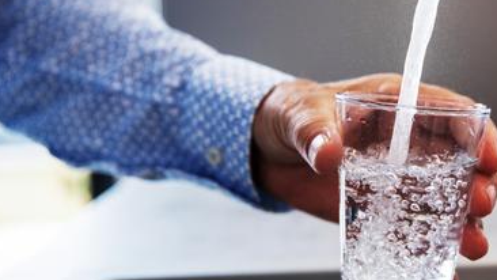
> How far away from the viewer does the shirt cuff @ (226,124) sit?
93.1 centimeters.
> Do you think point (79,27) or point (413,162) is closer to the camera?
Point (413,162).
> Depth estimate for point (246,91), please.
90.4 centimeters.
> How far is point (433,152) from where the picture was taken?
69.8 centimeters.
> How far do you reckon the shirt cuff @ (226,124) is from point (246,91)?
3.9 centimeters.
